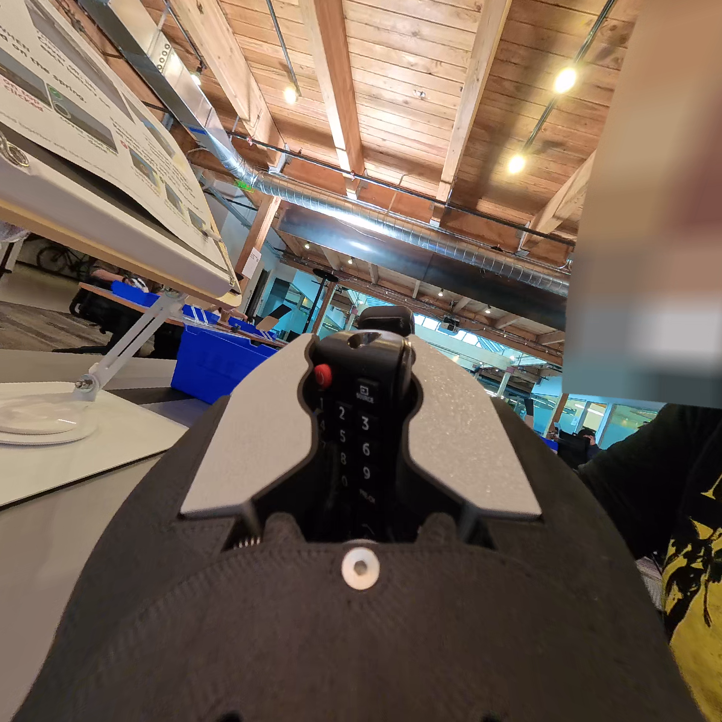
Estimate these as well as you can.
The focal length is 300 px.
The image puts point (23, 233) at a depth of 0.17 meters.
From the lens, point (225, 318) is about 3.55 meters away.
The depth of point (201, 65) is 3.36 meters.
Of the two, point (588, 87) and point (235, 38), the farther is point (235, 38).
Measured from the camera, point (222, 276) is 0.31 meters away.
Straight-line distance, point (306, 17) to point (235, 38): 1.40 meters.
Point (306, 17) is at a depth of 2.21 meters.
